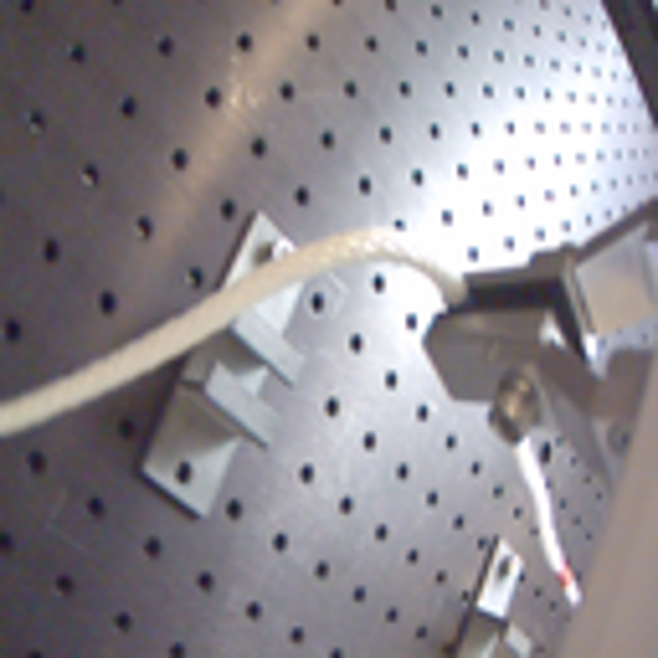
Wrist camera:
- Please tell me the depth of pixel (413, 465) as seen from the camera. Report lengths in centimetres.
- It's about 25.8 centimetres away.
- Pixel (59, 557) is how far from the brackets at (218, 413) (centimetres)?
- ~6.9 centimetres
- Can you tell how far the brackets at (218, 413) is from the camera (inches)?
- It's roughly 7.3 inches from the lens.
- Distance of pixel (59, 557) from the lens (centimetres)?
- About 16.5 centimetres.
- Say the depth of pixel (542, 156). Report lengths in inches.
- Its depth is about 12.9 inches.
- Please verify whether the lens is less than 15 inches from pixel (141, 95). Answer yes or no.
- yes
